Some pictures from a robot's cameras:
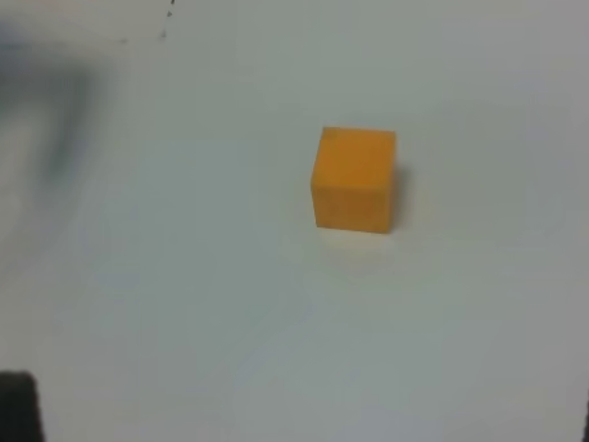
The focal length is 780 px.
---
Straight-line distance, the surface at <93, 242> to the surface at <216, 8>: 20.6 cm.
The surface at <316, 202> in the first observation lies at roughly 40.7 cm from the camera.
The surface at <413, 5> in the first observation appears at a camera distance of 53.2 cm.
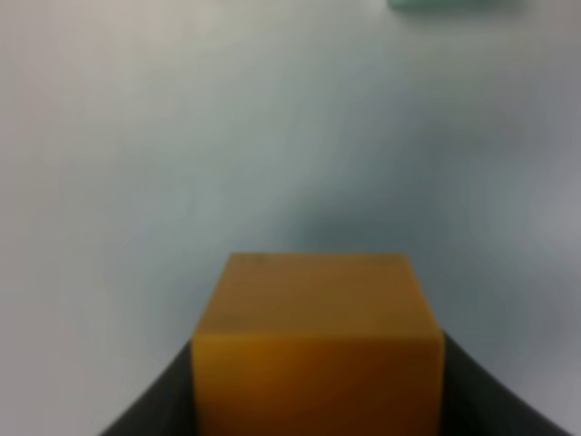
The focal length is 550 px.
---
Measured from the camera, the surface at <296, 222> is 19.7 cm away.
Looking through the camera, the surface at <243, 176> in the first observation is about 45.4 cm away.
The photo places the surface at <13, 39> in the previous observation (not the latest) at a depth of 54.6 cm.
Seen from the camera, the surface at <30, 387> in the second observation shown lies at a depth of 20.7 cm.
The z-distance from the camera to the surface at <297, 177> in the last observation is 19.2 cm.
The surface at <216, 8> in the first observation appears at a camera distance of 54.8 cm.
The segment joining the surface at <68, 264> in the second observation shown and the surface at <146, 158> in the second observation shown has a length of 4.7 cm.
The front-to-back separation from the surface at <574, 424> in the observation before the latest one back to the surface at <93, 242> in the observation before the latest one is 8.2 cm.
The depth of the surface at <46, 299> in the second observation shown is 19.7 cm.
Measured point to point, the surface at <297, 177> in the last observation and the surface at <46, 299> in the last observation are 9.8 cm apart.
